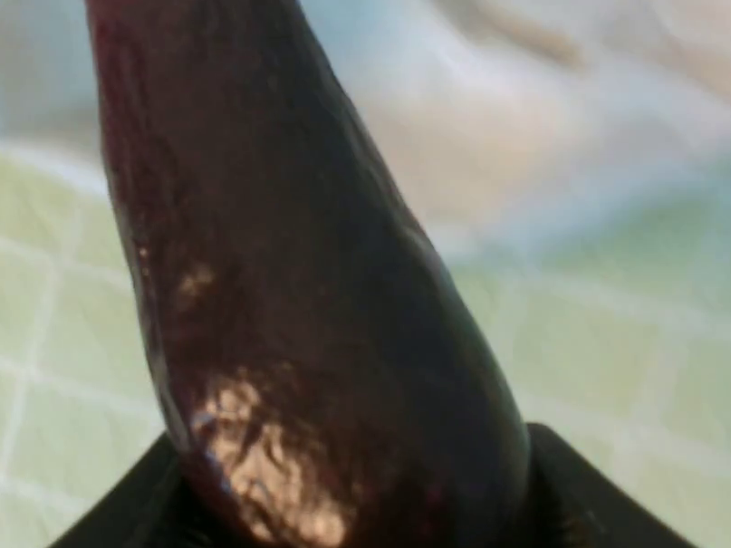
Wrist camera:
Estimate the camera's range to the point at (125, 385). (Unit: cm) 28.1cm from the camera.
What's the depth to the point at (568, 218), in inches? About 10.5in from the camera.
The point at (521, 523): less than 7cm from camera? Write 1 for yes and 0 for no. 0
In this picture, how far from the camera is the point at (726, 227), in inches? About 10.5in from the camera.
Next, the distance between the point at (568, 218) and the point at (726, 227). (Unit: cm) They're about 4.8cm apart.
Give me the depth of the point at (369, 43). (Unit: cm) 26.1cm from the camera.
